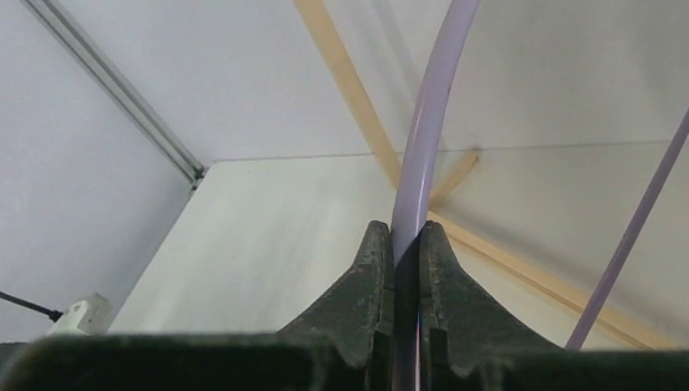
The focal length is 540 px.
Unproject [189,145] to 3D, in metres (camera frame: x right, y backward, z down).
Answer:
(-0.297, -1.088, -0.100)

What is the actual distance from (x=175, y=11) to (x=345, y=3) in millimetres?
274

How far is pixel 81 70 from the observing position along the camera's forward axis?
947 millimetres

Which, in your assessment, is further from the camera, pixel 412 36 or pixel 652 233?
pixel 412 36

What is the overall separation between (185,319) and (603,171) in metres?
0.646

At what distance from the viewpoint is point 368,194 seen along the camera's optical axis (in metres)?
0.857

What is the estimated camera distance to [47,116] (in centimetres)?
90.6

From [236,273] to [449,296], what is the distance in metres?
0.805

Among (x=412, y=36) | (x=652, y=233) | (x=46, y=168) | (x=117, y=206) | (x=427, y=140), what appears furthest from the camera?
(x=117, y=206)

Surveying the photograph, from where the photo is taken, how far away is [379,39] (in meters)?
0.717

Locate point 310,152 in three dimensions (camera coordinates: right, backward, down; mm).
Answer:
(-58, -972, -77)

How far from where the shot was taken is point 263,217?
0.932m

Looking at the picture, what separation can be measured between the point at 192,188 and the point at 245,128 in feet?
0.764

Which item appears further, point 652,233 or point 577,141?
point 577,141

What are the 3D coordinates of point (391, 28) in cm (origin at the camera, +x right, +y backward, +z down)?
(6.2, -69.8, -22.1)

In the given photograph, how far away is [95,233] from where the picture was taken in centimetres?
98.0

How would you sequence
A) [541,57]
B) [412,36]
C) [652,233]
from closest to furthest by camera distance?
[652,233]
[541,57]
[412,36]

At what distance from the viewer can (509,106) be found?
2.401 feet

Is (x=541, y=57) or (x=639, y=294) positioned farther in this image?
(x=541, y=57)

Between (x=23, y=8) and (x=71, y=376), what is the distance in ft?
3.269

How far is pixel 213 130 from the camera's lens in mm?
1020

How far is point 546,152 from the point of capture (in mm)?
757

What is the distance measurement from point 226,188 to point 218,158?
9.2 centimetres
